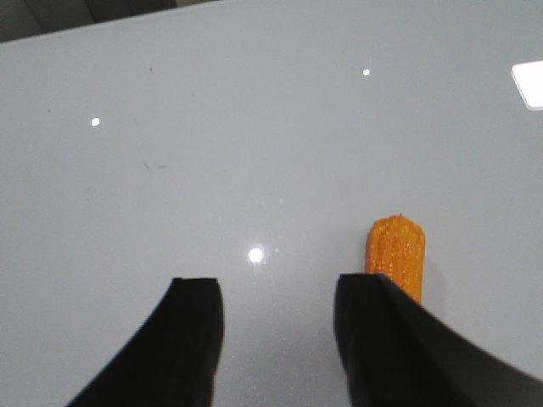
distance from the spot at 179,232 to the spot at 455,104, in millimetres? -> The distance is about 330 mm.
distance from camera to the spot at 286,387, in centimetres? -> Depth: 32 cm.
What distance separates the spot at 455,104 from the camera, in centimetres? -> Looks like 46 cm.
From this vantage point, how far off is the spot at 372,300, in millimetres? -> Its depth is about 102 mm.
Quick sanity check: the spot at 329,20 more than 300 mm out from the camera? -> yes
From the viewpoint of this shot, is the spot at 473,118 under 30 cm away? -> no
